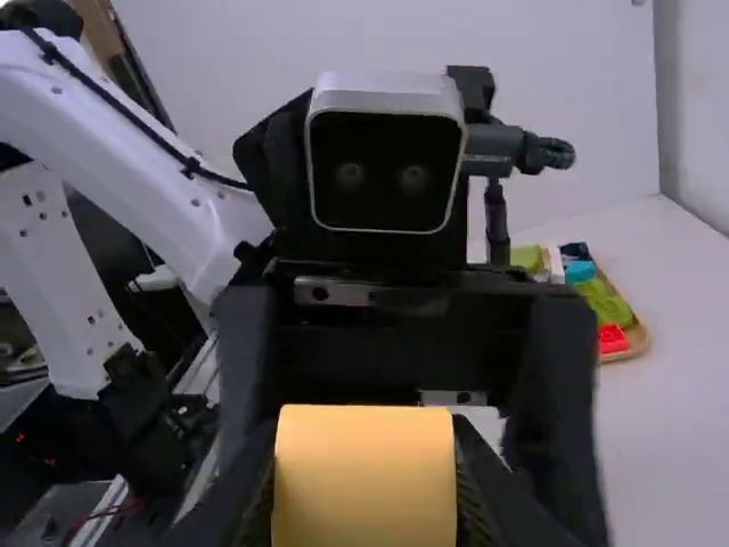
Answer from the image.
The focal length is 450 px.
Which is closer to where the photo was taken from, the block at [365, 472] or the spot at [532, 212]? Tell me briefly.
Going with the block at [365, 472].
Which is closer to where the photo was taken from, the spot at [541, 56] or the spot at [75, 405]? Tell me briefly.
Going with the spot at [75, 405].
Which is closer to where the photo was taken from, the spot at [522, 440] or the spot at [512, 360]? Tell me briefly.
Going with the spot at [522, 440].
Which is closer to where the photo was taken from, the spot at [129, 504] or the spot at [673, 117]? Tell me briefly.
Going with the spot at [129, 504].
